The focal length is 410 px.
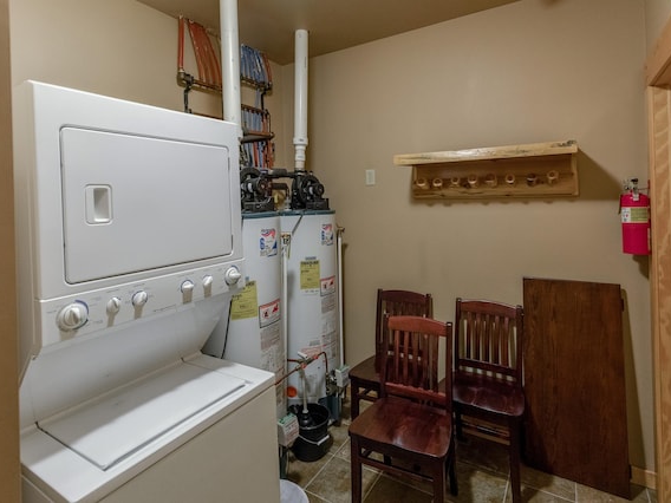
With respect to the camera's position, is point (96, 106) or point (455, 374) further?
point (455, 374)

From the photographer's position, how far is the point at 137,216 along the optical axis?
1153mm

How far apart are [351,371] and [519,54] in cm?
204

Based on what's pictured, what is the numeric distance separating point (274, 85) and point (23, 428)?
2.63 metres

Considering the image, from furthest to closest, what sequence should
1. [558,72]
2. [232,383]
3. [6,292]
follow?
[558,72]
[232,383]
[6,292]

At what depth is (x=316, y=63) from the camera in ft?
9.73

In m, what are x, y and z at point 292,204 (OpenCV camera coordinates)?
(-0.27, -0.29, 2.50)

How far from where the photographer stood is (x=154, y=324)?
128cm

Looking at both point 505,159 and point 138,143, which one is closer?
point 138,143

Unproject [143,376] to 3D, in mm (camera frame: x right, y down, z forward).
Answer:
(-664, 431, 1385)

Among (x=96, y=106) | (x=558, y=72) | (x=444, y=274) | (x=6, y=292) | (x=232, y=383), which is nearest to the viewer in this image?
(x=6, y=292)

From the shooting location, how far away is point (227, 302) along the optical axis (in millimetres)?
1532

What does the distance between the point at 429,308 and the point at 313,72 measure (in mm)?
1882

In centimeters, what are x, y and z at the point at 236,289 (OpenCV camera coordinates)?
(-37, 14, 150)

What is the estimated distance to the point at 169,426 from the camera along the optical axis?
1.13 metres

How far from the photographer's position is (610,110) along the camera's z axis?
6.83 ft

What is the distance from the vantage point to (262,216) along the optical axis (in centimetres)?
194

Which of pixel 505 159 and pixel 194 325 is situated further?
pixel 505 159

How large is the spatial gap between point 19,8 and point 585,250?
9.38 ft

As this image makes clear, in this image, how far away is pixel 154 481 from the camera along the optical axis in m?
1.03

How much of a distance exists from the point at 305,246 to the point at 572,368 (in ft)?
5.14

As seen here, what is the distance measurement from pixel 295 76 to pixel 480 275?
1.71m

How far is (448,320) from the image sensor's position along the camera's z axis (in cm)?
260
